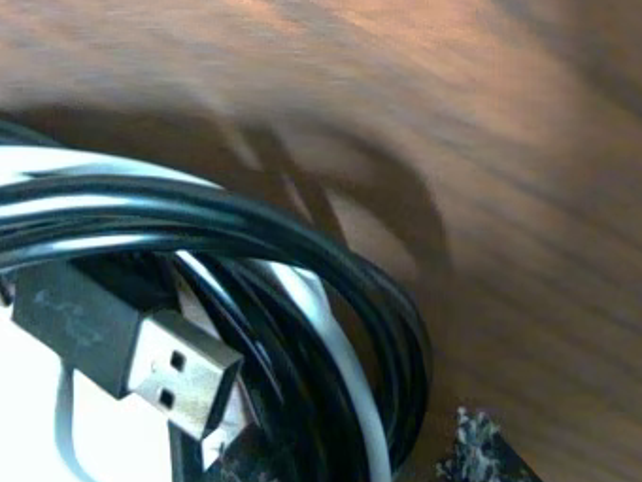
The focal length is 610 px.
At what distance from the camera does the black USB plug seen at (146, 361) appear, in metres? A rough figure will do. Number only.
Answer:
0.08
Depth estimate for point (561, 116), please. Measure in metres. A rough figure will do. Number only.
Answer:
0.09
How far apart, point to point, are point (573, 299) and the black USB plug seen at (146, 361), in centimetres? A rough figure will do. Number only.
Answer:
6
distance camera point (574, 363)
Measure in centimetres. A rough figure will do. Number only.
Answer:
10
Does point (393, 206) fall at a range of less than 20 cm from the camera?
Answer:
yes
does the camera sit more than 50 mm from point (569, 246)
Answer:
yes
